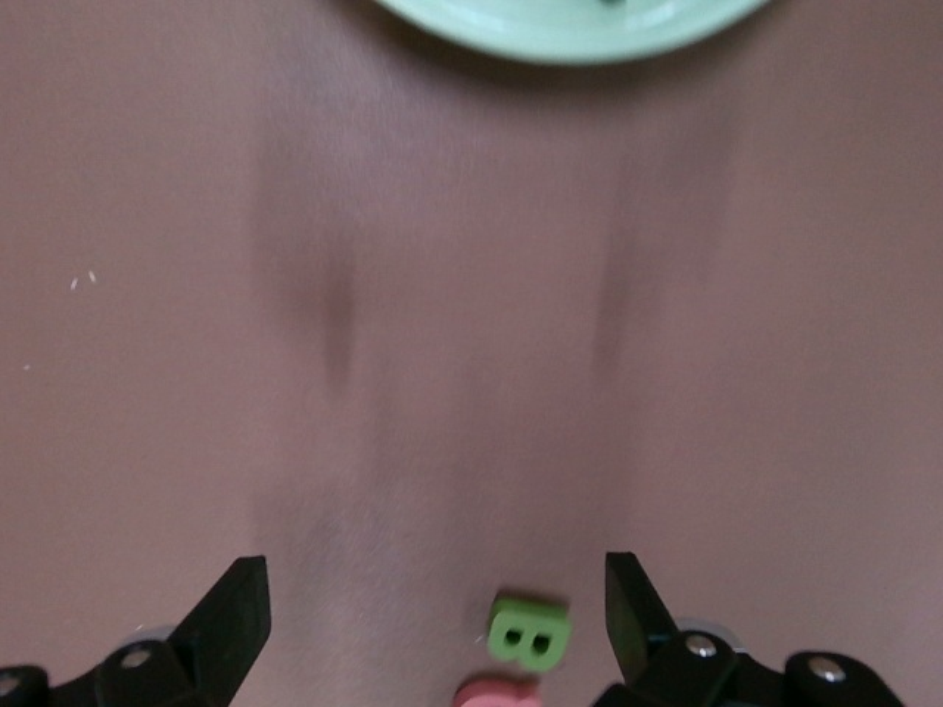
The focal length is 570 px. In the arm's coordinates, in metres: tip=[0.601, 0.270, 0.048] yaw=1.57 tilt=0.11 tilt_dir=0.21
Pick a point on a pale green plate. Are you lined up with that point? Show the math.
Pale green plate: pixel (575, 28)
Where the gripper would land: (441, 483)
Offset right in the picture ≈ 0.043 m
Offset up in the picture ≈ 0.151 m
Picture right, in the arm's axes = (cos(yaw), sin(yaw)) = (cos(1.57), sin(1.57)) = (0.001, 1.000)
Picture up, in the arm's axes = (-sin(yaw), cos(yaw)) = (-1.000, 0.001)
Move = offset right × picture right + offset up × picture up = 0.043 × (0.001, 1.000) + 0.151 × (-1.000, 0.001) = (-0.151, 0.043) m
New position = tip + move = (0.601, 0.270) + (-0.151, 0.043) = (0.450, 0.313) m
Distance to move = √((-0.151)² + 0.043²) = 0.157 m
Lined up (within 0.02 m)? 0.157 ≥ 0.02, so no
